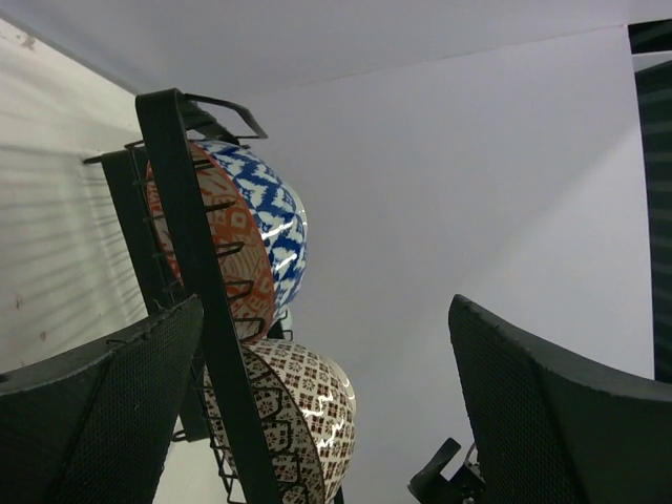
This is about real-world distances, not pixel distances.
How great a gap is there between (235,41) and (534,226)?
732mm

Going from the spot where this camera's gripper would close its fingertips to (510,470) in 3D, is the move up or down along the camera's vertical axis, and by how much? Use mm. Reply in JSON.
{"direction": "down", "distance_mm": 26}

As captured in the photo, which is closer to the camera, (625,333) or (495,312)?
(495,312)

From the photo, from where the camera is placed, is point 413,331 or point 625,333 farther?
point 625,333

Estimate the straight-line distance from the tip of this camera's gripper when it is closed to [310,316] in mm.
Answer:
739

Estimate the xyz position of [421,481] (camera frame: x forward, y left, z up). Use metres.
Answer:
(0.551, -0.107, -0.306)

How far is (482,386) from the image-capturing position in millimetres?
112

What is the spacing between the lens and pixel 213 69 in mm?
590

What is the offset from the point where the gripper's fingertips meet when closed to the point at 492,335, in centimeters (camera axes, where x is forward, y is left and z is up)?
(-4.4, -4.7, 0.4)

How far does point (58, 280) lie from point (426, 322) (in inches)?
30.29

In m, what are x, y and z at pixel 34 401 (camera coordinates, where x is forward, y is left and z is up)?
(0.069, 0.053, -0.025)

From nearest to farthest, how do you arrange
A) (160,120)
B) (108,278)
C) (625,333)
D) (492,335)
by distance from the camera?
(492,335) → (160,120) → (108,278) → (625,333)

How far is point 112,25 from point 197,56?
0.140 metres

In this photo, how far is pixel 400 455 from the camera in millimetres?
974

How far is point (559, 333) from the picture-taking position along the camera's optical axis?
0.982 meters

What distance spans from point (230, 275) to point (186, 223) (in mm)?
32

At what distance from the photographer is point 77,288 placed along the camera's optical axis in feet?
0.923

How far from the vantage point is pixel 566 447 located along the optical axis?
7.1 cm

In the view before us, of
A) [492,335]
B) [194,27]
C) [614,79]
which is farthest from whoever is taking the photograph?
[614,79]

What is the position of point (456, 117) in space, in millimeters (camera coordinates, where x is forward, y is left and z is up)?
(850, -236, 288)

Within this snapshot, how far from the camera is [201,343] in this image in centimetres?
19.9

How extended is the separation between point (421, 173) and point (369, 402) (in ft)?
1.722

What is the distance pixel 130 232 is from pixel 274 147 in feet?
1.654

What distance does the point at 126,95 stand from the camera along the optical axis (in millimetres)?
435

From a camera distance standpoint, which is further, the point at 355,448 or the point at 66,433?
the point at 355,448

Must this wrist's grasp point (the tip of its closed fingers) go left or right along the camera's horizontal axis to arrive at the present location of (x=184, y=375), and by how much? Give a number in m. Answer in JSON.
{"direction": "left", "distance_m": 0.044}

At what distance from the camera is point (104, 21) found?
1.254 feet
